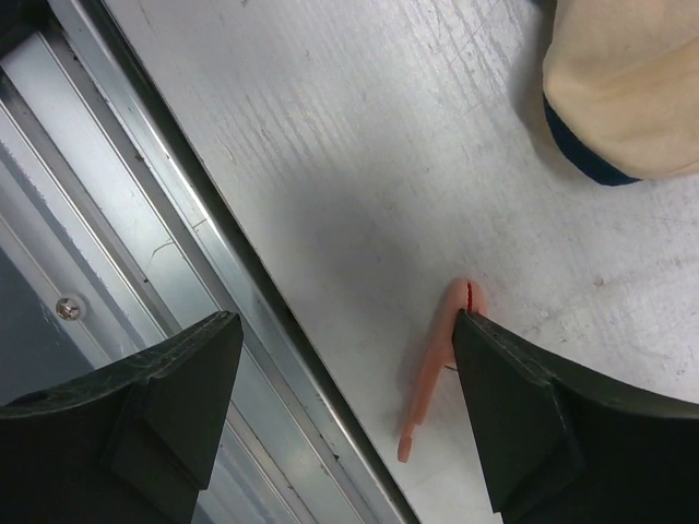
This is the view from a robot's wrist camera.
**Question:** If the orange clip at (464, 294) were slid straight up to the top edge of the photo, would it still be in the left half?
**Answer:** No.

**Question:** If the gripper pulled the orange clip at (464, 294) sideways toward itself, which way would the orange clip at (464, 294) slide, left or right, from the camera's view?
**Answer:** Left.

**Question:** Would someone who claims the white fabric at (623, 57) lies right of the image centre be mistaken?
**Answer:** No.

